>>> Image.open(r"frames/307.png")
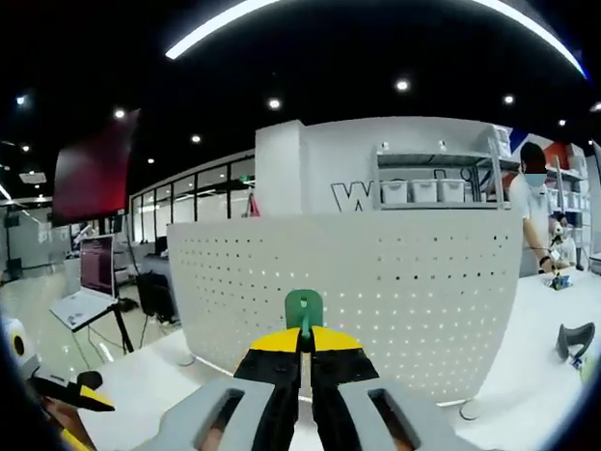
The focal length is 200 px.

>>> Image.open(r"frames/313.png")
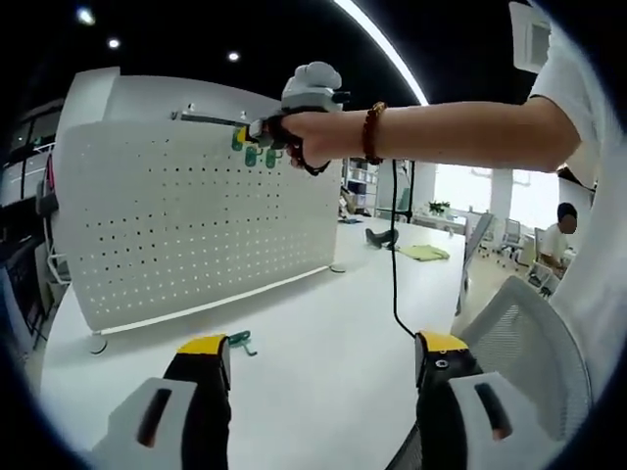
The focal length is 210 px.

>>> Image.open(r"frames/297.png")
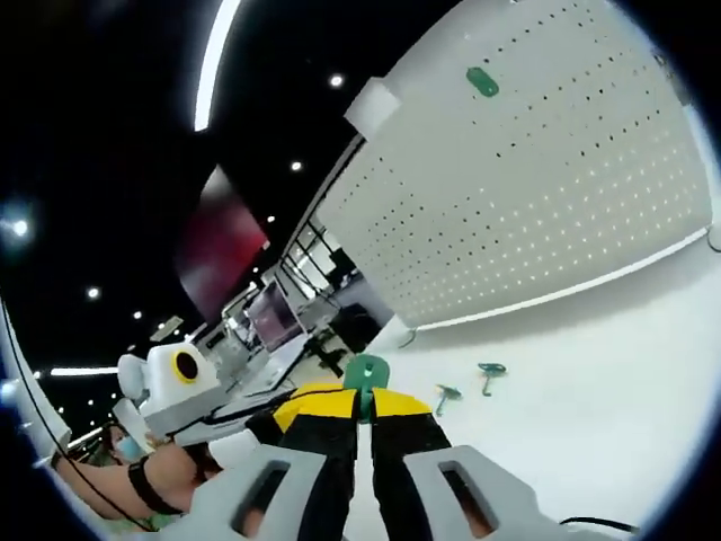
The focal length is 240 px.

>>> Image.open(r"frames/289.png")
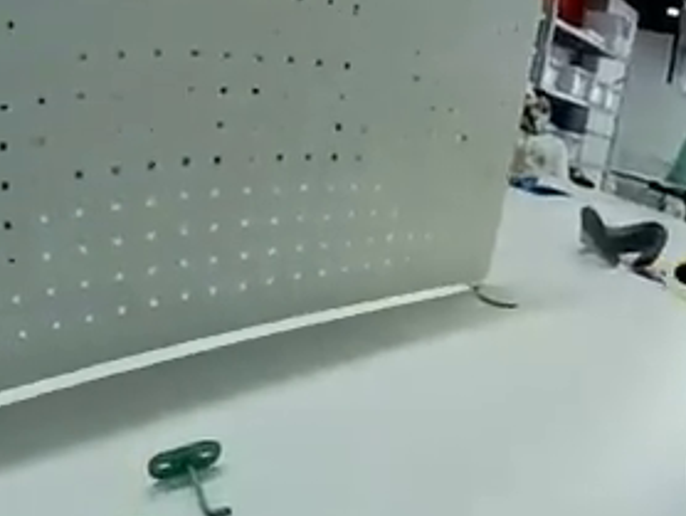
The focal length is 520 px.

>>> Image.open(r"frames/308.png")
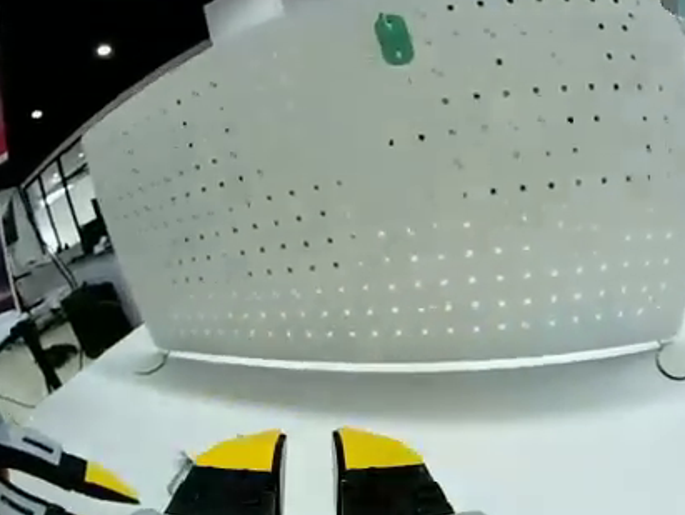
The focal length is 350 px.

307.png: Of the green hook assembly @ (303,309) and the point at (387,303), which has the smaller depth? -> The green hook assembly @ (303,309)
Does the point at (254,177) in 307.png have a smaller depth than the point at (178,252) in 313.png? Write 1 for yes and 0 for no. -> 0
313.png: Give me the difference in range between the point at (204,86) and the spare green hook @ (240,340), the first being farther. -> 1.63 m
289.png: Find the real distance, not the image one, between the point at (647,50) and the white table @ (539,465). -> 5.51 m
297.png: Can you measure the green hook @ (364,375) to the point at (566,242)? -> 0.31 m
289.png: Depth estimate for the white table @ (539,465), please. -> 0.30 m
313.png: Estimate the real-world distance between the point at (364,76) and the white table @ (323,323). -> 3.63 m
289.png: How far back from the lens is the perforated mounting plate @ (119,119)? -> 0.32 m
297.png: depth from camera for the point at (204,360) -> 0.16 m
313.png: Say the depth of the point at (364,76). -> 2.54 m
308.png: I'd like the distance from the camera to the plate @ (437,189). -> 0.28 m
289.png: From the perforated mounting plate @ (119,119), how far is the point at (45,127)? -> 0.05 m
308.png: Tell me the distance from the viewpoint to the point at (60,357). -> 2.29 m
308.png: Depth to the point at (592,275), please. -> 0.26 m
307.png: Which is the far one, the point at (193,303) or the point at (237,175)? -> The point at (237,175)
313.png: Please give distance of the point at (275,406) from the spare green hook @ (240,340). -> 0.14 m
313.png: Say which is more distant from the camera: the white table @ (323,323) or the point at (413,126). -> The white table @ (323,323)
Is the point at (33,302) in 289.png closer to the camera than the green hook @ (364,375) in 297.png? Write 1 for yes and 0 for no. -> 0
